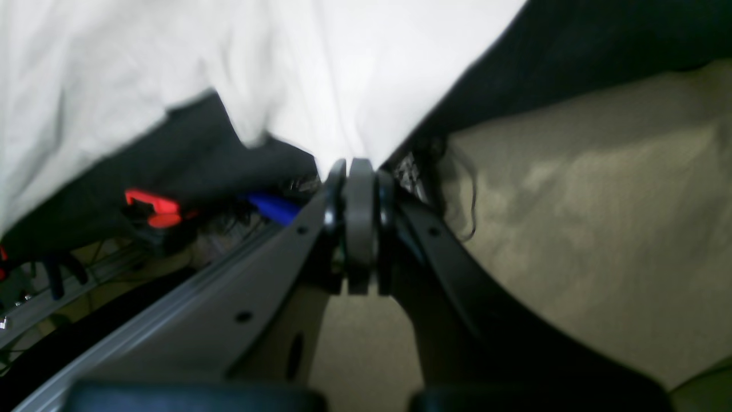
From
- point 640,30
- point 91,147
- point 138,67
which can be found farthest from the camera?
point 91,147

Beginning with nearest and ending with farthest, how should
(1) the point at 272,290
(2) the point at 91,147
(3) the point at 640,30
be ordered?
(1) the point at 272,290
(3) the point at 640,30
(2) the point at 91,147

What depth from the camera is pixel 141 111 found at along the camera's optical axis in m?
0.243

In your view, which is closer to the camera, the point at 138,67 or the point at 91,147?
the point at 138,67

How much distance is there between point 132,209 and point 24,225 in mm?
265

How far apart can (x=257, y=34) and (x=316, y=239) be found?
159 millimetres

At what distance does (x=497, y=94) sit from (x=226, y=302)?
0.153m

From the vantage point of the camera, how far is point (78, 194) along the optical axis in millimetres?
325

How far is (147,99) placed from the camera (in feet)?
0.771

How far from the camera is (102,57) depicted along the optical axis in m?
0.232

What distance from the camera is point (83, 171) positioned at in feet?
1.005

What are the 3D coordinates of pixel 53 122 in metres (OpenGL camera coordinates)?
(-0.283, 0.076, -0.278)

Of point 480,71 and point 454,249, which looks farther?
point 480,71

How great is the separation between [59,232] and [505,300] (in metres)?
0.512

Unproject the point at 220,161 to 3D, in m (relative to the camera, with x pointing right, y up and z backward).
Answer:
(-0.113, 0.034, -0.241)

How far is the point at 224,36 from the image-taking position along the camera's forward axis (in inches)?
7.52

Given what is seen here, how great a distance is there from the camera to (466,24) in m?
0.147

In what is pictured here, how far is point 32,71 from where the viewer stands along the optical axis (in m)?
0.262

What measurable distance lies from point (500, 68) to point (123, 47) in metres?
0.254

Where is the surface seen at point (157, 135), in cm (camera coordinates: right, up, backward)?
(-17.0, 5.7, -25.2)

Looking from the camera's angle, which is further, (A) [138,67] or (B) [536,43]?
(A) [138,67]

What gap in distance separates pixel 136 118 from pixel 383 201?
0.832 ft

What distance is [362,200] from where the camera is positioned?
0.091 meters
